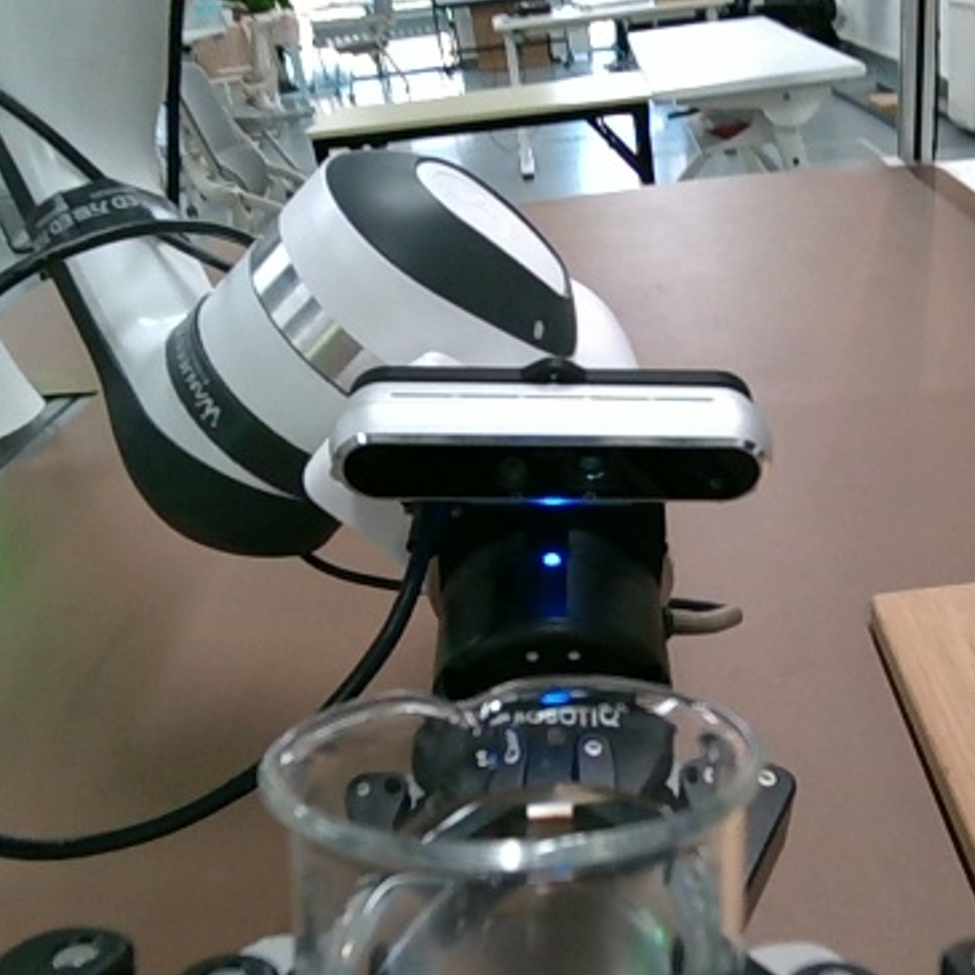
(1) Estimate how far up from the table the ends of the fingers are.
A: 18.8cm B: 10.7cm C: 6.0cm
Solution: A: 18.8cm
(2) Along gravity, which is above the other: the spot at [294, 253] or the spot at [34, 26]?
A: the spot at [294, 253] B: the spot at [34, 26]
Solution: B: the spot at [34, 26]
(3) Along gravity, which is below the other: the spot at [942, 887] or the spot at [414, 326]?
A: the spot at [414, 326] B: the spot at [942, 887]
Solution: B: the spot at [942, 887]
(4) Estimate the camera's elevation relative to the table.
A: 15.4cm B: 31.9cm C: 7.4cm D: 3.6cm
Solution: B: 31.9cm
